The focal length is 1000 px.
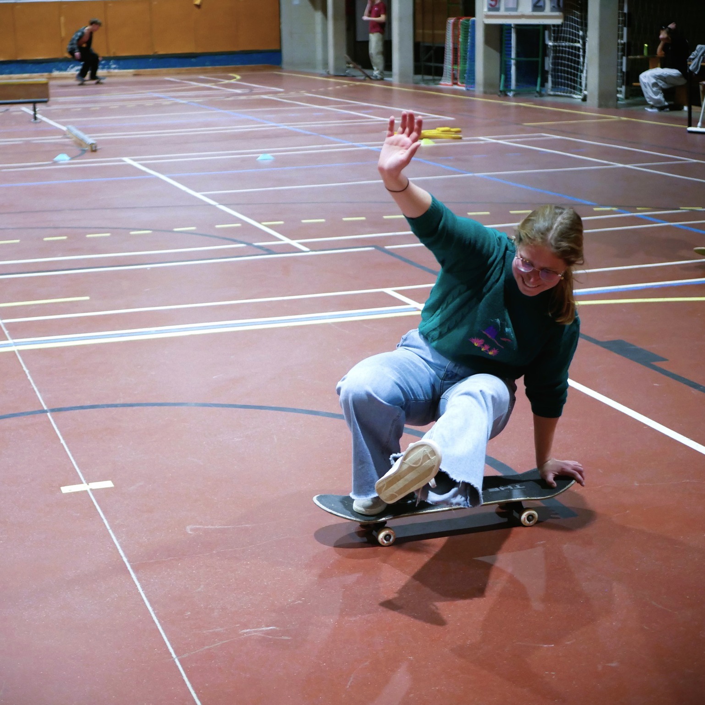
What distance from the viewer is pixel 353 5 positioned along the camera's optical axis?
3612 cm

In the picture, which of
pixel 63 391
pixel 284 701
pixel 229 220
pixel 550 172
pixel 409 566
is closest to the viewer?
pixel 284 701

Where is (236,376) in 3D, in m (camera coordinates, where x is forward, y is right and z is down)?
(5.65, -0.65, 0.14)

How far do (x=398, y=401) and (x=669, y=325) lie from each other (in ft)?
11.4

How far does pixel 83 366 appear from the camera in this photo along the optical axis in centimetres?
586

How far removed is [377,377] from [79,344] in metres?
3.25

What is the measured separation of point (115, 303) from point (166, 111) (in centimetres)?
1605

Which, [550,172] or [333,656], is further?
[550,172]

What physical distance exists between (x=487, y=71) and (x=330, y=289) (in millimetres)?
19030

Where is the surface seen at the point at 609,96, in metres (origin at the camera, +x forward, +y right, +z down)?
(21.30, 5.47, -5.46)

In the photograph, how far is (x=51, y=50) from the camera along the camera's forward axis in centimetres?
3603

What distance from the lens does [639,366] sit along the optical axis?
5766mm

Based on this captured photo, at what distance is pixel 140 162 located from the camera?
14516mm

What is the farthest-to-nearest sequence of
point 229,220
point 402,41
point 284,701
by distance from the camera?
1. point 402,41
2. point 229,220
3. point 284,701

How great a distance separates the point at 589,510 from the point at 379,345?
2.28 m

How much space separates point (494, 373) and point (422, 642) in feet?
3.58

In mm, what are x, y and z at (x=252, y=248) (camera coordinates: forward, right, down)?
(8938, -891, -928)

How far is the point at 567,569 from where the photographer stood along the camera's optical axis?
11.9 ft

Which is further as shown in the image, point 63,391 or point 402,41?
point 402,41

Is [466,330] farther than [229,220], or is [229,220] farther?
[229,220]

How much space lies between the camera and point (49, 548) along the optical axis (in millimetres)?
3791

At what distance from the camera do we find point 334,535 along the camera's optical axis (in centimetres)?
394

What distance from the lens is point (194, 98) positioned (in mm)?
25547
